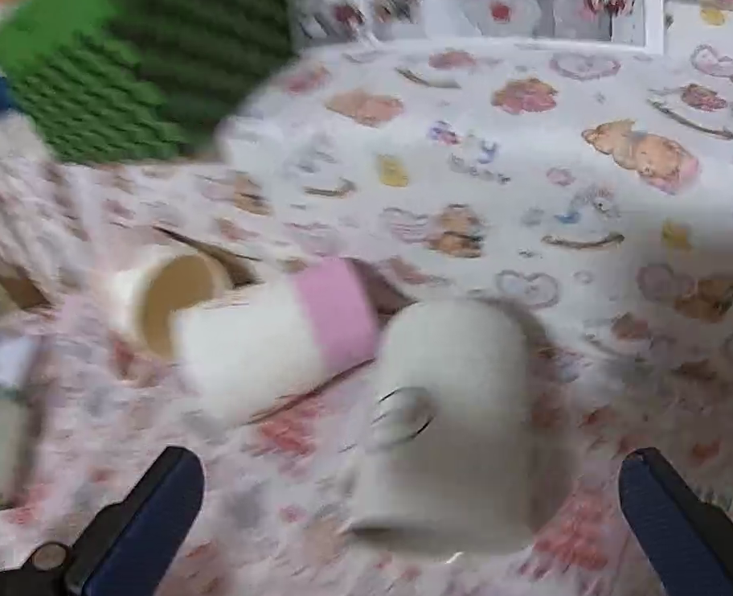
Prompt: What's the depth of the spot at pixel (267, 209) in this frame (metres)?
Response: 0.297

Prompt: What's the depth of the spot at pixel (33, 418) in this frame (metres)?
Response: 0.357

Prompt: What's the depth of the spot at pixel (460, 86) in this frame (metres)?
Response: 0.218

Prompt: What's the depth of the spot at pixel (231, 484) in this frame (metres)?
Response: 0.278

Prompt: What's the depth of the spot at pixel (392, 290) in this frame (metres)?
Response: 0.309

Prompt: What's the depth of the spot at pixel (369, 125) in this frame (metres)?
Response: 0.218

